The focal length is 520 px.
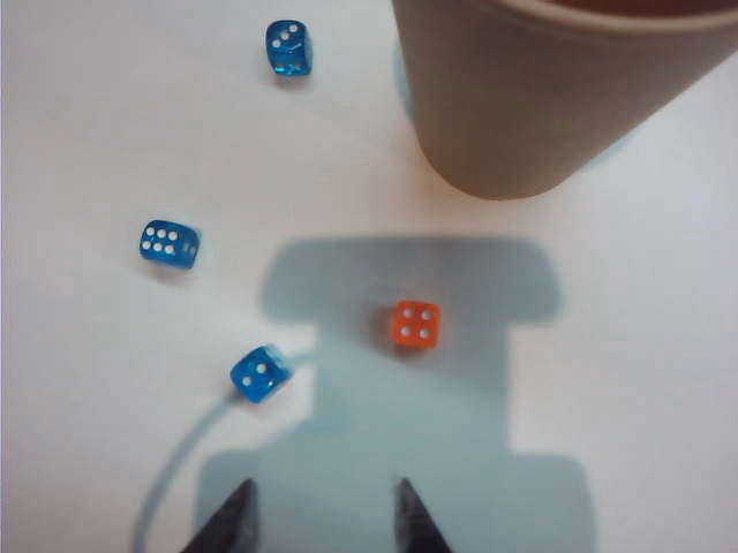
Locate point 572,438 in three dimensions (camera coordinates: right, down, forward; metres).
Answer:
(0.052, 0.044, 0.140)

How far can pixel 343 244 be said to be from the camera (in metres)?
0.15

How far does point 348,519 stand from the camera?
0.14 m

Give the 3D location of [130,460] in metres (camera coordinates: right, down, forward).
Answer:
(-0.068, 0.051, 0.146)

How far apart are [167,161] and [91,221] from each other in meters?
0.03

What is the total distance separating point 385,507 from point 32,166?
0.481 ft

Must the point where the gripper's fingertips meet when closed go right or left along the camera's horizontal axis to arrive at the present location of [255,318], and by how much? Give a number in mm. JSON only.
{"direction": "left", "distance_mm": 26}

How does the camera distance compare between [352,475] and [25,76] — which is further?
[25,76]

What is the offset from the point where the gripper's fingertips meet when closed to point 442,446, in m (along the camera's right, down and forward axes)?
(0.027, 0.009, 0.046)

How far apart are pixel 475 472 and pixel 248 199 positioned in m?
0.10

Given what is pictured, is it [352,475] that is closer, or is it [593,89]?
[593,89]

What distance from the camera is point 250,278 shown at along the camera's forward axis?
0.501 feet

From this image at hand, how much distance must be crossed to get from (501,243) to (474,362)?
0.114ft

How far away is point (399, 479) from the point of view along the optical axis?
0.14m

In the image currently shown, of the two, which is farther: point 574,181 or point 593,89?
point 574,181

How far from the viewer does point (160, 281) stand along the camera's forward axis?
6.07 inches

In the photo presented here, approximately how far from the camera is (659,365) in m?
0.14

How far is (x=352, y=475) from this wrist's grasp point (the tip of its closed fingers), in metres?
0.05

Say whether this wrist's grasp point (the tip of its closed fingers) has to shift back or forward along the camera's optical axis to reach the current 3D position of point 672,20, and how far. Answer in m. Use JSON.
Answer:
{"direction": "back", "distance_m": 0.035}

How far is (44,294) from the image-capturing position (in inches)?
6.12

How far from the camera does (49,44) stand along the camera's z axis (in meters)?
0.17

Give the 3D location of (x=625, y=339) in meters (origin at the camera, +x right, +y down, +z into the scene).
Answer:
(0.068, 0.018, 0.144)

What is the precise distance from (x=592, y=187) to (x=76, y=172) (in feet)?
0.51

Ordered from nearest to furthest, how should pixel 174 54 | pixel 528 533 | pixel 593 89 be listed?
pixel 593 89, pixel 528 533, pixel 174 54

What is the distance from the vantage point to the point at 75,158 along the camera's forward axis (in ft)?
0.53

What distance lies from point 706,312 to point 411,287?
0.08 metres

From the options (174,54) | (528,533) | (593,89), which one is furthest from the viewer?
(174,54)
